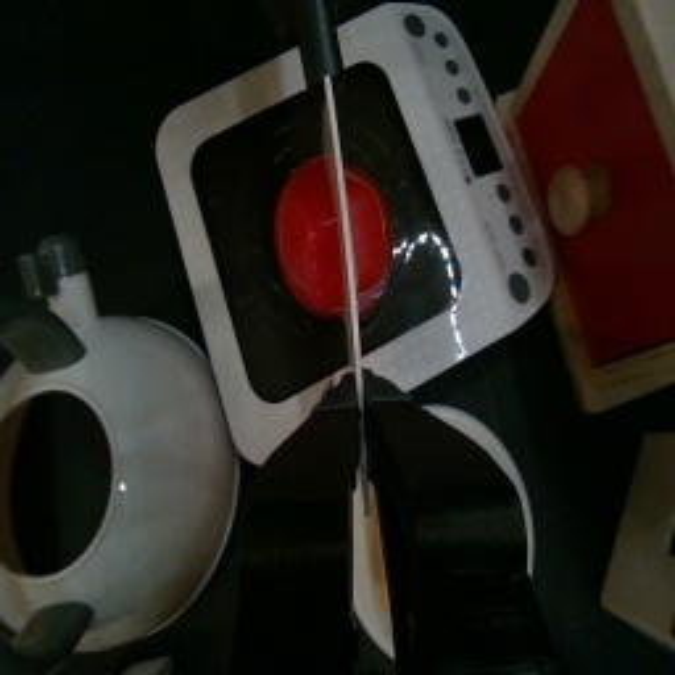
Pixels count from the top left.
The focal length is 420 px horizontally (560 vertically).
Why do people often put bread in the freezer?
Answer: Freezing bread keeps it from going stale or moldy for much longer.
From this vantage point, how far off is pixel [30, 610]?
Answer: About 18.2 centimetres
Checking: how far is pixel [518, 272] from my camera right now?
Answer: About 24.6 centimetres
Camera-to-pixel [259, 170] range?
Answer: About 26.1 centimetres
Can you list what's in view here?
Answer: A knife, a white kettle, a white device with buttons, a rounded red object, a wooden box with a red side, and part of a white plate
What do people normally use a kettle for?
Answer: Boiling water
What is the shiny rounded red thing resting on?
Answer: It is resting on the black square top of a white device with buttons.
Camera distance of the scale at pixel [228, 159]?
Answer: About 26.4 centimetres
